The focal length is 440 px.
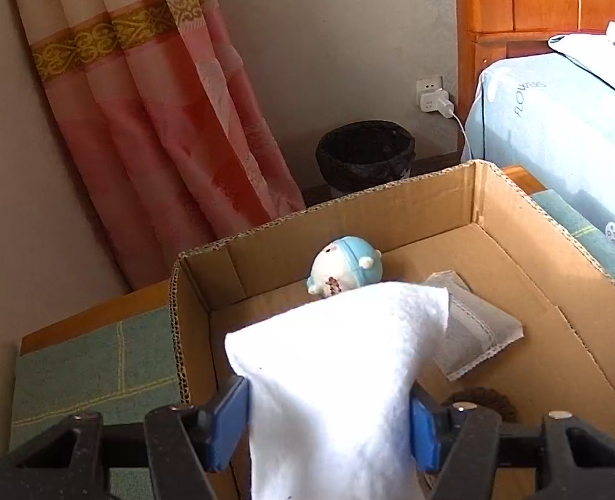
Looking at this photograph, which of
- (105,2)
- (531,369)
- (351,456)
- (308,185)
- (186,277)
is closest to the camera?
(351,456)

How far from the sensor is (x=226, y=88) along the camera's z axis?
0.735m

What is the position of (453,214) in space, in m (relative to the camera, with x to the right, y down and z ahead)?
(0.121, -0.030, 0.352)

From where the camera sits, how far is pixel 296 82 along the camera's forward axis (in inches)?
42.54

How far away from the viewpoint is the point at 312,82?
109.3 centimetres

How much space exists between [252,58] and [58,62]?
1.811 feet

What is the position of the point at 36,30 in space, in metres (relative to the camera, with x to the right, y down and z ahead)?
(-0.409, -0.337, 0.510)

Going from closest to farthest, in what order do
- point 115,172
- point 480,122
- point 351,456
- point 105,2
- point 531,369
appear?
point 351,456
point 531,369
point 105,2
point 115,172
point 480,122

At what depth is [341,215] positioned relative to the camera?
0.320m

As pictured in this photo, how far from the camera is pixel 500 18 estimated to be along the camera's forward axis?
89.9cm

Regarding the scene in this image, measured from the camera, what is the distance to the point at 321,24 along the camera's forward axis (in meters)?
1.004

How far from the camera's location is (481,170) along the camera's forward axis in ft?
1.068

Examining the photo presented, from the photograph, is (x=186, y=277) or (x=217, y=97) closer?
(x=186, y=277)

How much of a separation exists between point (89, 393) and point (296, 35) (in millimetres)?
962

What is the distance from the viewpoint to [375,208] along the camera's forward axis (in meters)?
0.325

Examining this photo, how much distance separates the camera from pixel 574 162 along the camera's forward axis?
74.4 centimetres

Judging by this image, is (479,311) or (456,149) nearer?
(479,311)

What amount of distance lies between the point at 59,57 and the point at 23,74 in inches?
2.39

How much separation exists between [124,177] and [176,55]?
21.5 centimetres

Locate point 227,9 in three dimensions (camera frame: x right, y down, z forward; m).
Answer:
(-0.192, -0.571, 0.921)

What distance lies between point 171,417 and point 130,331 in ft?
0.948

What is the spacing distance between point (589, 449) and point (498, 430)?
0.021 m

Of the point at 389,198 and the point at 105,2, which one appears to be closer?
the point at 389,198
